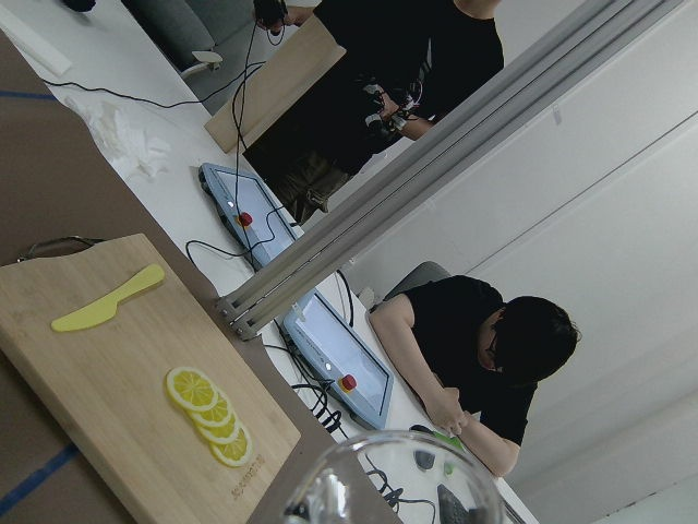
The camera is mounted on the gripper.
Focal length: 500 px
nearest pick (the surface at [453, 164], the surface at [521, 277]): the surface at [453, 164]
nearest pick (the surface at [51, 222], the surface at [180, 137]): the surface at [51, 222]
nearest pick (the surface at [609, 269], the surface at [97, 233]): the surface at [97, 233]
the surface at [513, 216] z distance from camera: 244.0cm
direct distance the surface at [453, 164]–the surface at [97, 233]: 42.6cm
